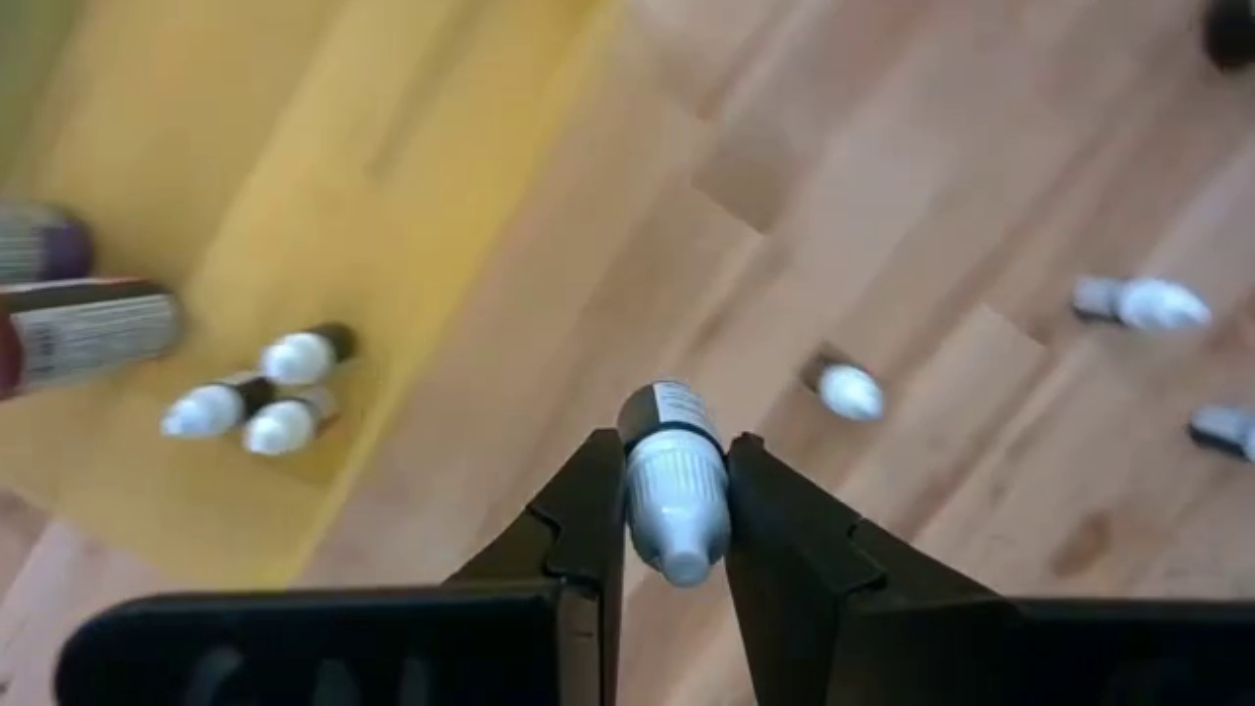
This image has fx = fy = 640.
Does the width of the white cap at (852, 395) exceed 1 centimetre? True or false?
True.
